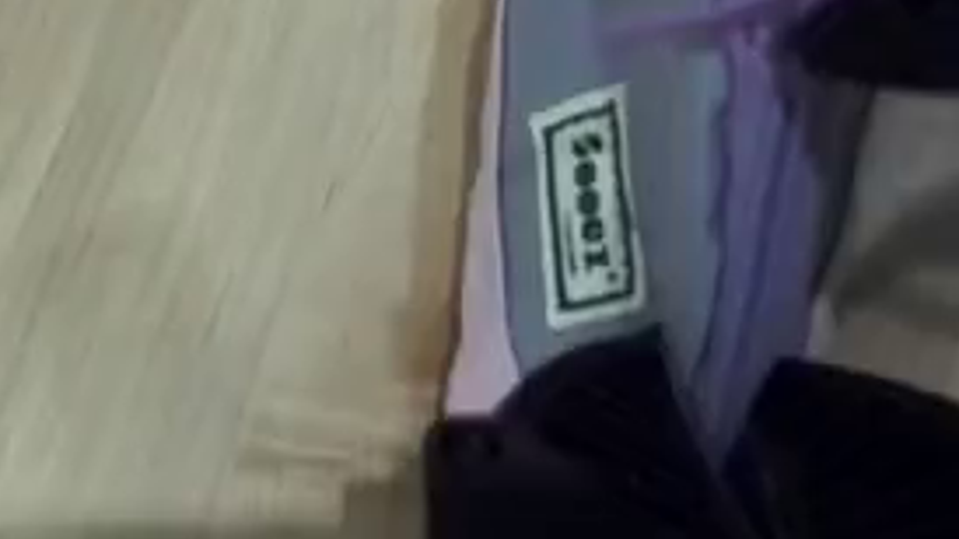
sensor-to-small white label @ (589, 222) distance:
8 inches
